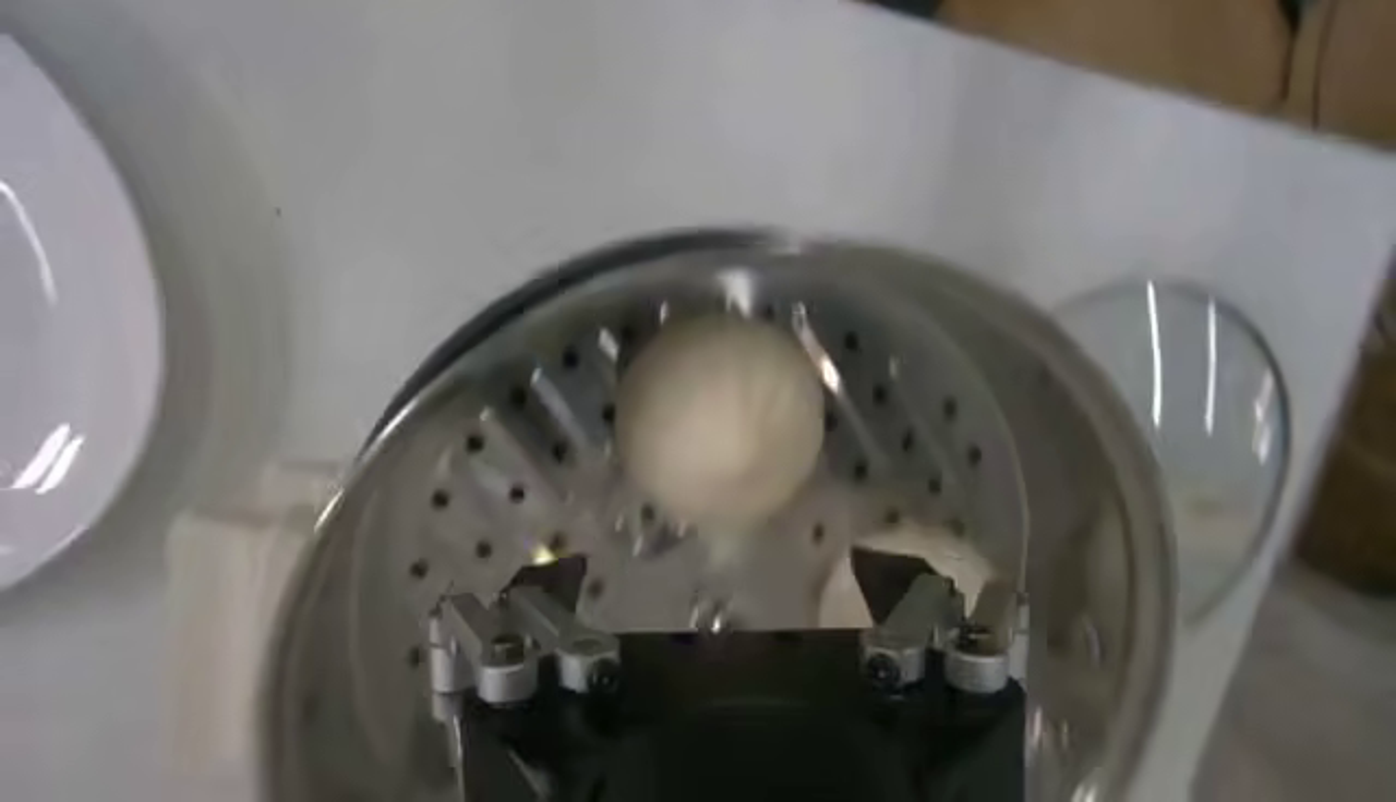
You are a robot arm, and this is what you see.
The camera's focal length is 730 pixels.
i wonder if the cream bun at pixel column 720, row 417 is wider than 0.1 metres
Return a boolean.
False
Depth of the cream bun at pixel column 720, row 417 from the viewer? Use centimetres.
22.7
